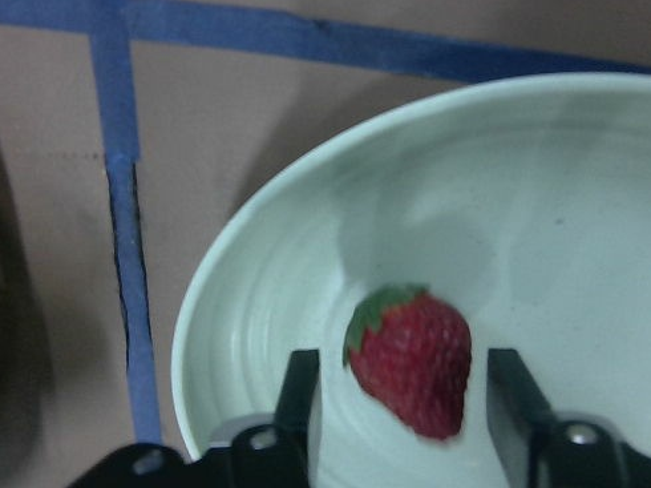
What depth does the camera see point (31, 69) at? Measure in mm. Format: JSON
Answer: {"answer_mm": 154}
What depth does the camera see point (110, 426) at? Measure in mm. Format: JSON
Answer: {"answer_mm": 227}
What depth does the camera see point (75, 263) at? Measure in mm. Format: JSON
Answer: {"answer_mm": 187}
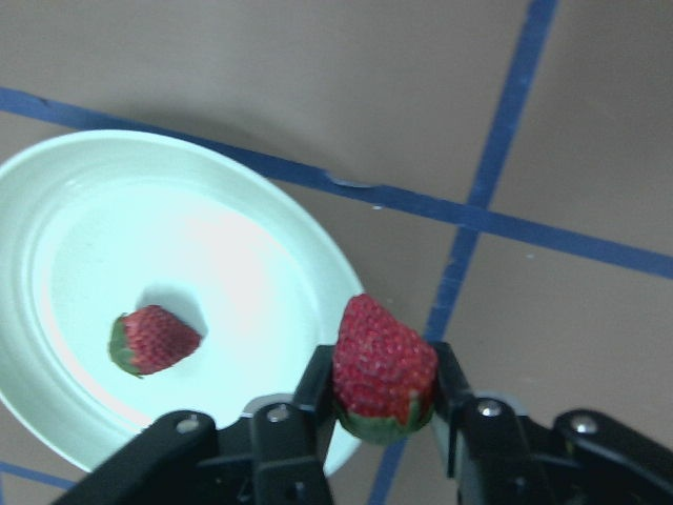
What depth does the camera see point (580, 62) at? Measure in mm. Format: JSON
Answer: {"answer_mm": 180}
What depth does the camera see point (118, 480) at? Measure in mm. Format: JSON
Answer: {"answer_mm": 89}
What depth does the camera see point (388, 289) at? Measure in mm. Format: JSON
Answer: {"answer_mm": 223}
